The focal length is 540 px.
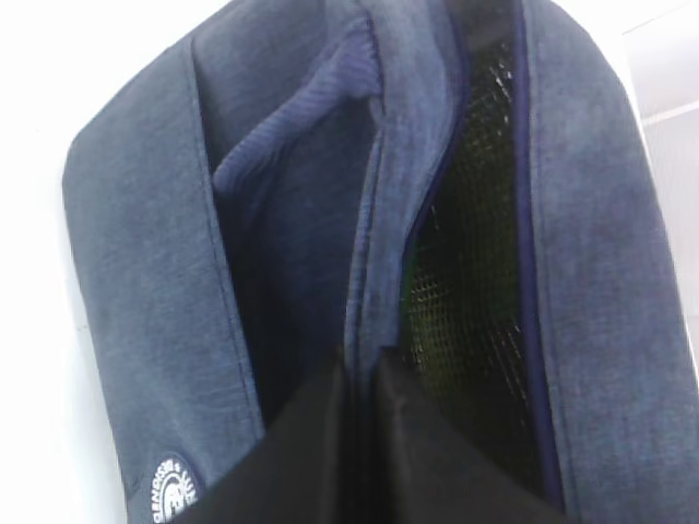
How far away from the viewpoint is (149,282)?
0.16 metres

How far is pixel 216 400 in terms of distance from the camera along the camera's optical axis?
5.38 inches

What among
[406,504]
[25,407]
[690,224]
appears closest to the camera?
[406,504]

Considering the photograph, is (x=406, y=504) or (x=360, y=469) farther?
(x=360, y=469)

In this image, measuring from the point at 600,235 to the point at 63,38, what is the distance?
24.8 centimetres

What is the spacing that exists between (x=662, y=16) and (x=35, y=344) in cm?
81.3

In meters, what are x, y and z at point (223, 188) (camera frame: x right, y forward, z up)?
(-0.033, 0.142, 0.015)

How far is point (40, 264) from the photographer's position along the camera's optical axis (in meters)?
0.23

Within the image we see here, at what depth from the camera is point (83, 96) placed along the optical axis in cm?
25.0

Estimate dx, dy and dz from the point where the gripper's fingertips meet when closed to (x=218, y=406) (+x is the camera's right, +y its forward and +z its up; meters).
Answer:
(-0.036, 0.017, -0.006)

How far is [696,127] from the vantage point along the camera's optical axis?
0.82 m

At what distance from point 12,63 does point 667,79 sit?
86.4cm

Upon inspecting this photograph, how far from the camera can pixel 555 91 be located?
0.12 meters

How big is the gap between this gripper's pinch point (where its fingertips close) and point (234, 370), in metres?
0.03

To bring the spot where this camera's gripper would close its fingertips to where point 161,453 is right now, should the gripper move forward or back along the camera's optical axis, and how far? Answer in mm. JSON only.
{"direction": "forward", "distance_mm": 43}

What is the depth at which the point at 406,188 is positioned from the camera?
0.373 ft

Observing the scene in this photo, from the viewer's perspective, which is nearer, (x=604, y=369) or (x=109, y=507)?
(x=604, y=369)

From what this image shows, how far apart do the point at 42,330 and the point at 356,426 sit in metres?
0.18

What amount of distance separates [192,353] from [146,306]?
0.98 inches

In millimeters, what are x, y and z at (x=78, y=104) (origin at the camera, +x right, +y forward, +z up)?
(-124, 248, 64)

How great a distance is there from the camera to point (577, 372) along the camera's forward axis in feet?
0.35

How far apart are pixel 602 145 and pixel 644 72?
82.8 cm

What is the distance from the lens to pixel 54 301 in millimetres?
227

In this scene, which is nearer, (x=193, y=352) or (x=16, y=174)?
(x=193, y=352)

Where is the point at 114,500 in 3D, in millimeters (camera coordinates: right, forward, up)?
(-98, 225, -107)

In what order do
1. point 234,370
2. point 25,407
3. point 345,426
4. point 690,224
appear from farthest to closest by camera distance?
1. point 690,224
2. point 25,407
3. point 234,370
4. point 345,426

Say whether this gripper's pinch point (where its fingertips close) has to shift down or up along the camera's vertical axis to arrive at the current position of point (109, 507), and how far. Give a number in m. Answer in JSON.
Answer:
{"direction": "down", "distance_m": 0.073}
